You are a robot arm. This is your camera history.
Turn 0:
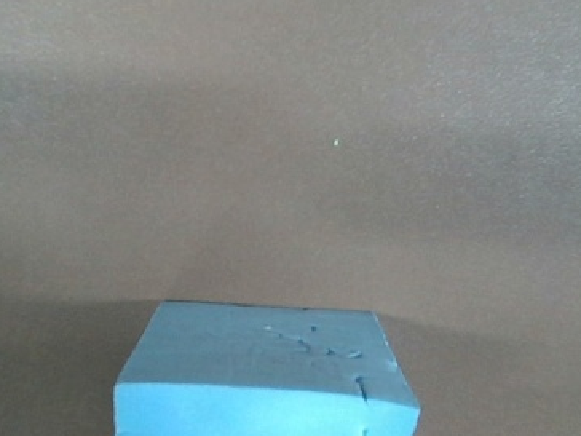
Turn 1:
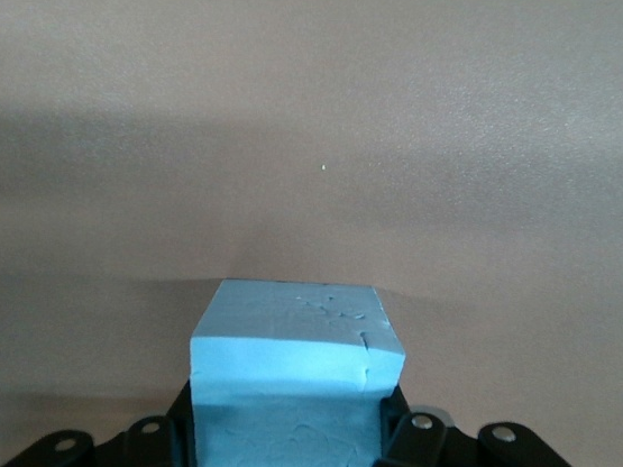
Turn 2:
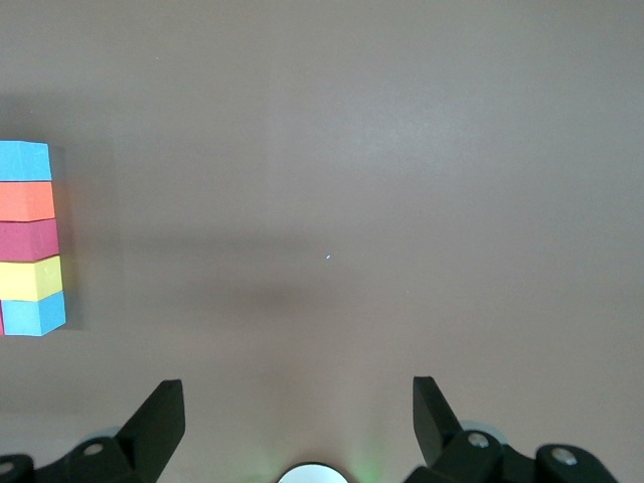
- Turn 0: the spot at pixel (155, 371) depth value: 12 centimeters.
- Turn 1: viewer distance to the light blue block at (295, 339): 12 centimeters.
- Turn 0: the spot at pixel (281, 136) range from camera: 17 centimeters.
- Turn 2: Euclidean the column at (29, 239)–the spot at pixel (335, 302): 49 centimeters.
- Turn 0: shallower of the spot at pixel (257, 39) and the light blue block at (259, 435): The light blue block at (259, 435).
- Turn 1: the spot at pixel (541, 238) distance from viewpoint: 18 centimeters.
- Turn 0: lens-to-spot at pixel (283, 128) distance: 17 centimeters.
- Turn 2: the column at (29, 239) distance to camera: 60 centimeters.
